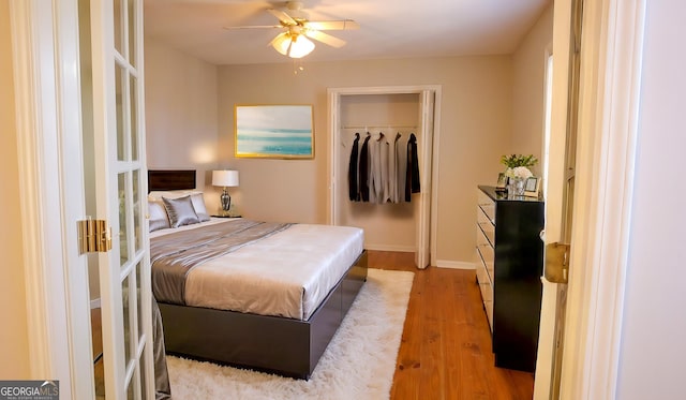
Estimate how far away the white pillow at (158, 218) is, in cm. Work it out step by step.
Opposite edges: (154, 200), (154, 231)
Real span ≈ 29.7 cm
Span in pixels = 231 - 200 = 31 px
Focal length ≈ 380 px
Depth = focal length * real span / span in pixels = 380 * 29.7 / 31 = 364.1 cm
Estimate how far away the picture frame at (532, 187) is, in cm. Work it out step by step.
Opposite edges: (532, 176), (532, 197)
Real span ≈ 15.3 cm
Span in pixels = 197 - 176 = 21 px
Depth = focal length * real span / span in pixels = 380 * 15.3 / 21 = 276.9 cm
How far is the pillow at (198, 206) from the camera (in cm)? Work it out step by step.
Opposite edges: (195, 192), (204, 221)
Real span ≈ 34.0 cm
Span in pixels = sqrt((204 - 195)^2 + (221 - 192)^2) = 30 px
Depth = focal length * real span / span in pixels = 380 * 34.0 / 30 = 430.7 cm
